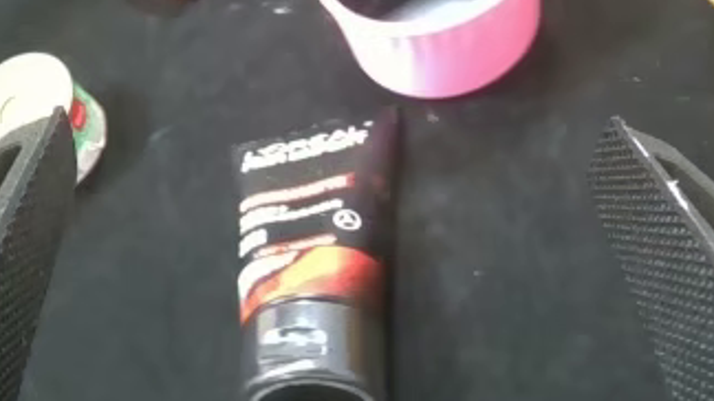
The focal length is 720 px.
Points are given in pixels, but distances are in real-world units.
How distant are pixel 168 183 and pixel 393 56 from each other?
123mm

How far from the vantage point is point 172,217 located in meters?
0.318

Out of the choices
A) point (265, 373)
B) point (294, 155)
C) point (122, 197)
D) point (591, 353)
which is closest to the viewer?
point (265, 373)

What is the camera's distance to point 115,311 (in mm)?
306

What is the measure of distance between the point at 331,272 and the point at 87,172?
6.32 inches

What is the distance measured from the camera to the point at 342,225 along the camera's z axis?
25.9cm

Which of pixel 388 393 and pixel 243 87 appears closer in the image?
pixel 388 393

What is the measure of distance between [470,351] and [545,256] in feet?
0.143

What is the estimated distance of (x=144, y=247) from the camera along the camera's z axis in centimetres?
31.6

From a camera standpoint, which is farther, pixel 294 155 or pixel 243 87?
pixel 243 87

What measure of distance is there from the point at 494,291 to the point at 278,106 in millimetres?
129

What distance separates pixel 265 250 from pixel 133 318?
0.275ft

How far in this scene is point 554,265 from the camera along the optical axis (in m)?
0.266

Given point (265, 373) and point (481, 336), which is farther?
point (481, 336)

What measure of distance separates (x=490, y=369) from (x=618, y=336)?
0.043m

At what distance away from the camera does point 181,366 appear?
0.946 ft

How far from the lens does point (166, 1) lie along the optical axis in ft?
1.232

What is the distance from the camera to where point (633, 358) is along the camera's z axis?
0.247 meters

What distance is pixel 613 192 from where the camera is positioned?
0.123 meters

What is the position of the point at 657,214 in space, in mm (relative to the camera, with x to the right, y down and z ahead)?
(43, 2, 108)

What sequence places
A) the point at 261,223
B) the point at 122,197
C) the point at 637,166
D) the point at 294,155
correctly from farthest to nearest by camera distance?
the point at 122,197, the point at 294,155, the point at 261,223, the point at 637,166

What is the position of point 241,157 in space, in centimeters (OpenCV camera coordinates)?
(-5.2, -1.9, 31.4)

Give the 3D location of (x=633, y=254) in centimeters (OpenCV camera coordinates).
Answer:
(4.3, 0.8, 11.7)
